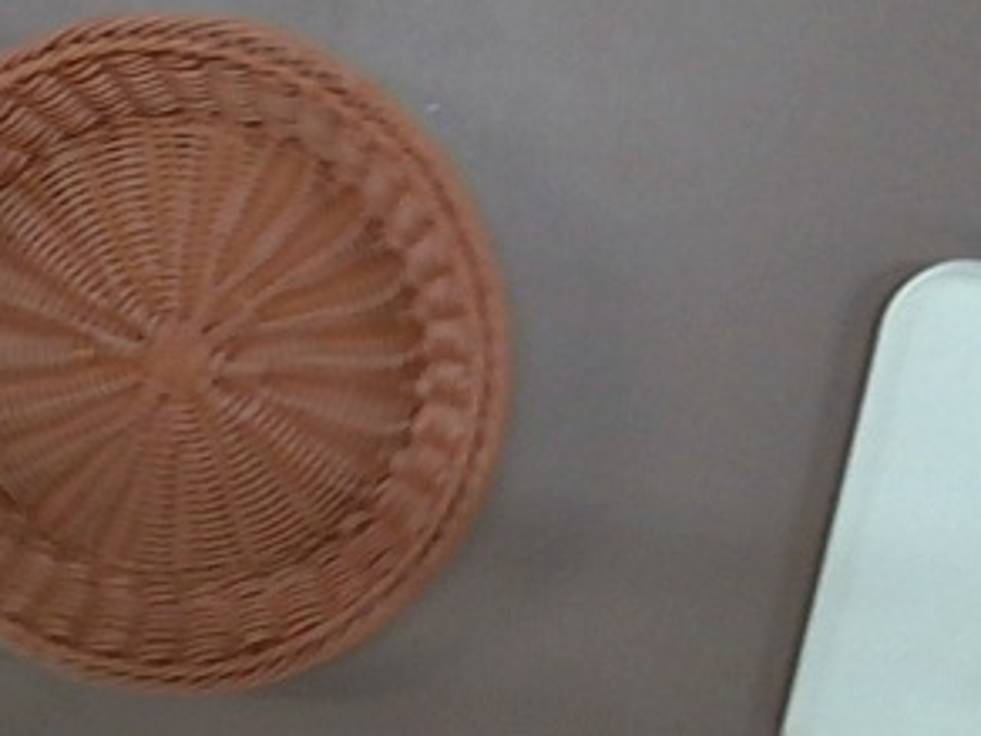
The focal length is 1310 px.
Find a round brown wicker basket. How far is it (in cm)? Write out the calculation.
Pixel: (176, 314)
Edge pixels: (173, 18), (173, 687)
Size in pixels = 687 − 18 = 669 px
Real size ≈ 28.8 cm
Distance = focal length × real size / size in pixels = 1310 × 28.8 / 669 = 56.4 cm
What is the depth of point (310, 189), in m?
0.585
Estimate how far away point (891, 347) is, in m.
0.605
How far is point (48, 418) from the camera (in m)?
0.610
